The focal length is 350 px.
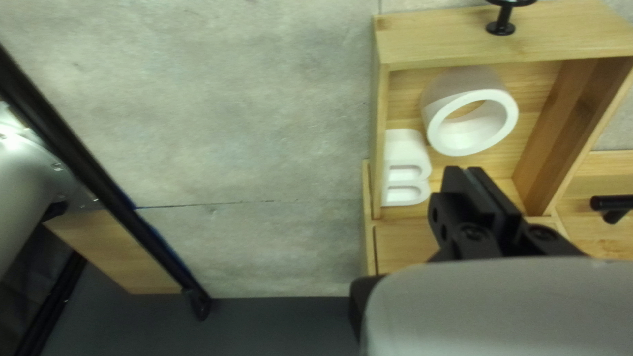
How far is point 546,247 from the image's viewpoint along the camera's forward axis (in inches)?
4.18

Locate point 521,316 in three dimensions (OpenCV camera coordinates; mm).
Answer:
(39, 26, 67)

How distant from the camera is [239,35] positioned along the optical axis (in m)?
0.28

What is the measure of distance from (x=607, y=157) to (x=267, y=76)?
339mm

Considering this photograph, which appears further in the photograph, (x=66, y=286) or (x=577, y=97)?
(x=66, y=286)

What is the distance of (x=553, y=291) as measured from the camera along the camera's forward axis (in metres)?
0.07

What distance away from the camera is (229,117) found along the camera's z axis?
13.36 inches

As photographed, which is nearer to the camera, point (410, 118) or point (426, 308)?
point (426, 308)

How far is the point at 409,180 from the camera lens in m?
0.32

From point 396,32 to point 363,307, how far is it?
19.8cm

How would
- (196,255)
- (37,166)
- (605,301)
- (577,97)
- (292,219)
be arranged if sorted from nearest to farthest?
(605,301) < (577,97) < (37,166) < (292,219) < (196,255)

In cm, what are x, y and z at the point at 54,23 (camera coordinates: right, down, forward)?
(-20.2, -12.0, 27.3)

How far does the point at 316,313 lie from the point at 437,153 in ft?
1.48

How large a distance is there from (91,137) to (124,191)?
9.0 centimetres

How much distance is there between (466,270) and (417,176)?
0.795 feet

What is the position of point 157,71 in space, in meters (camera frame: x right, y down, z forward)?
(-0.136, -0.093, 0.303)

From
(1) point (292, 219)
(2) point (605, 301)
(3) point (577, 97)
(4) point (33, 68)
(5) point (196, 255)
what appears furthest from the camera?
(5) point (196, 255)

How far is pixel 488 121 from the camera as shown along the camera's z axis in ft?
0.95

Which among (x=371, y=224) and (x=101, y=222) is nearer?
(x=371, y=224)

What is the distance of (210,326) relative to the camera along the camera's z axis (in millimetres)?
685

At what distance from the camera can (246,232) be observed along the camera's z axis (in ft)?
1.65

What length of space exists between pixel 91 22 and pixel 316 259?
0.41 m

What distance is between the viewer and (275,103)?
0.33 metres
